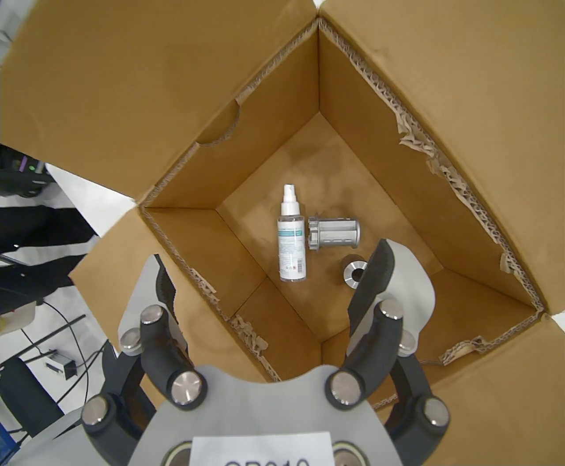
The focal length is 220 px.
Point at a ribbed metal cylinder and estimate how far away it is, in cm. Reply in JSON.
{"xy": [334, 231], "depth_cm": 28.2}
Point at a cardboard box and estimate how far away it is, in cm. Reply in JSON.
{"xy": [398, 110], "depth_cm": 15.6}
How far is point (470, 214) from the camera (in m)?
0.160
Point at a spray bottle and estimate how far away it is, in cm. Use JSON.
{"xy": [291, 240], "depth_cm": 29.8}
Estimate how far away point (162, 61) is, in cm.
13.1
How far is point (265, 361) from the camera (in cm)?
21.4
